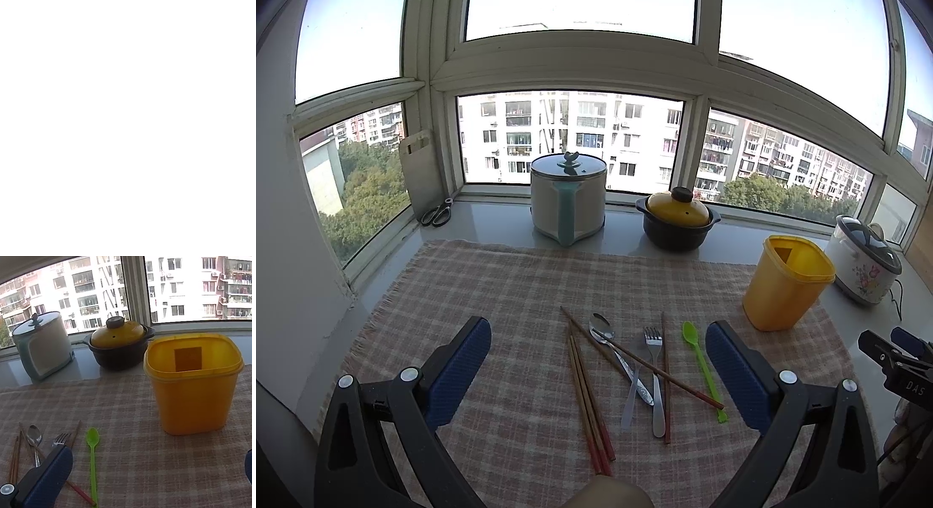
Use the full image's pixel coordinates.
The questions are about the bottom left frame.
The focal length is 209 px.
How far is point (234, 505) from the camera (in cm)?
24.7
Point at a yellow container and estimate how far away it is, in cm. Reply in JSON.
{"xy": [191, 384], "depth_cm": 27.7}
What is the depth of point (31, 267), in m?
0.522
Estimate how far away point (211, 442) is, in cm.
34.3
